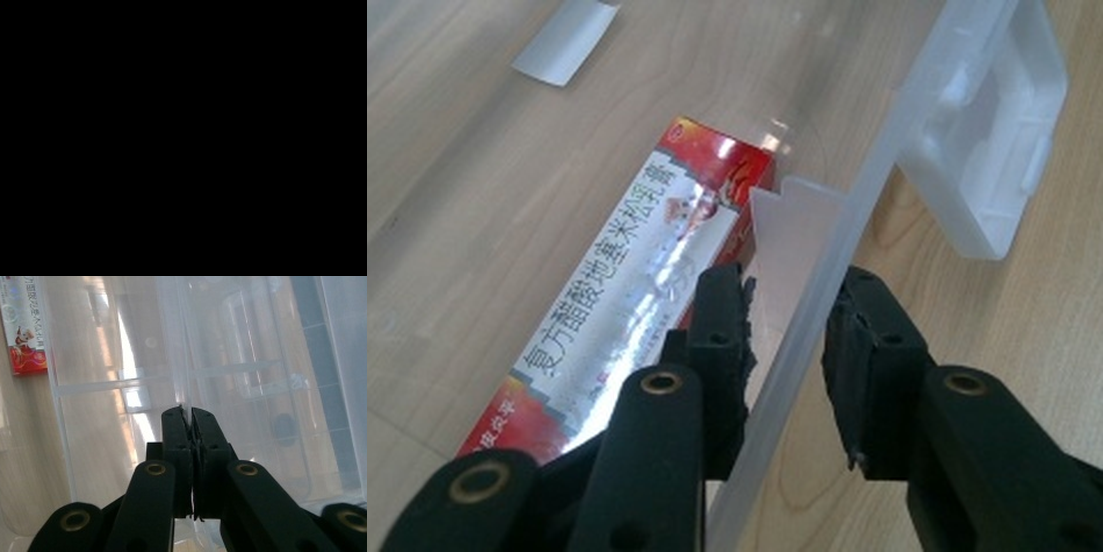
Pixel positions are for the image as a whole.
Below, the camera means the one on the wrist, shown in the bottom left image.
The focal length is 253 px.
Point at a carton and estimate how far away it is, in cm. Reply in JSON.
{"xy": [26, 325], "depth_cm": 24.5}
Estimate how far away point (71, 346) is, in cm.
28.8
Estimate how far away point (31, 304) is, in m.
0.249
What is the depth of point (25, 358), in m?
0.243
